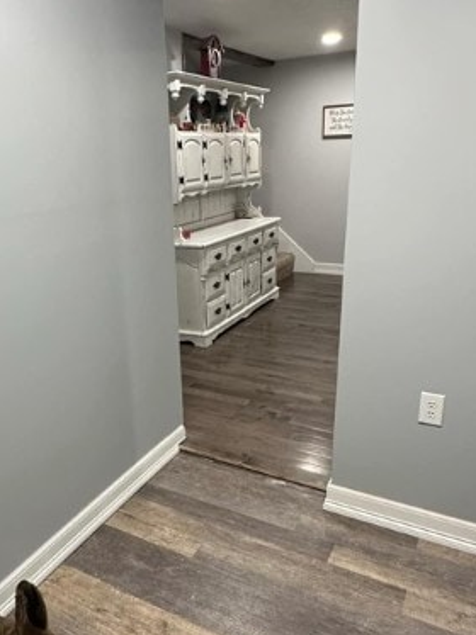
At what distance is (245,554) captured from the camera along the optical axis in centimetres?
189

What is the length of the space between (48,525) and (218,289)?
2575 millimetres

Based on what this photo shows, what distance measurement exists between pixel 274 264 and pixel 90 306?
3488mm

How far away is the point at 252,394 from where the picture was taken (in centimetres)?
314

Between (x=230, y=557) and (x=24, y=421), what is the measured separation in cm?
89

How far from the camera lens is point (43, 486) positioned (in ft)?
5.64

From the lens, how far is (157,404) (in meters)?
2.36

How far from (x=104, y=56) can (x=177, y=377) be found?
56.3 inches

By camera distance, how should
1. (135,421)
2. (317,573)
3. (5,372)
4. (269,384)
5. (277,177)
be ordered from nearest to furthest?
(5,372), (317,573), (135,421), (269,384), (277,177)

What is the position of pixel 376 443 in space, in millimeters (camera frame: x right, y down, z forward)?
(517, 491, 2039)

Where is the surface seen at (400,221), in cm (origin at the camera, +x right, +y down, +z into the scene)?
(53, -32, 180)

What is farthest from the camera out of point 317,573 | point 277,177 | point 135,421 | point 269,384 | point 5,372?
point 277,177

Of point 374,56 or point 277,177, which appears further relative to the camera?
point 277,177

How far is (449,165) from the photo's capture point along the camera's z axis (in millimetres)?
1700

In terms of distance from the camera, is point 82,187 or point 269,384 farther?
point 269,384

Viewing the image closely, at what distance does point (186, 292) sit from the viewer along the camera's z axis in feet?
12.7

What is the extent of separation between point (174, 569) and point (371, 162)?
5.15ft

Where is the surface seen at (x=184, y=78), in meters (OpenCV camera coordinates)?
(-0.40, -1.67, 3.61)

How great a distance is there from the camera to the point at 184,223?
4394 millimetres

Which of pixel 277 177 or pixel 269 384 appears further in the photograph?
pixel 277 177

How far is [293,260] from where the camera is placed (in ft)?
20.3

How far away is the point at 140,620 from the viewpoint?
5.24 feet

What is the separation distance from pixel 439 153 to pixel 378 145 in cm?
19
